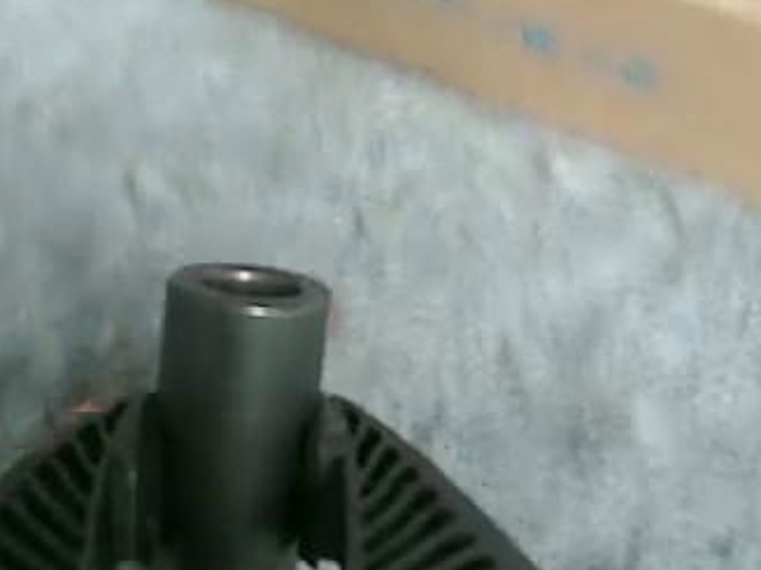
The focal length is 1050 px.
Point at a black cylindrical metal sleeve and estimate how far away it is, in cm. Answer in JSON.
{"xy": [236, 410], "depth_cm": 11.6}
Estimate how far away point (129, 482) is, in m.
0.112
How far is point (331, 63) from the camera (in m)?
0.262
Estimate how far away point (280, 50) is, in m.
0.265
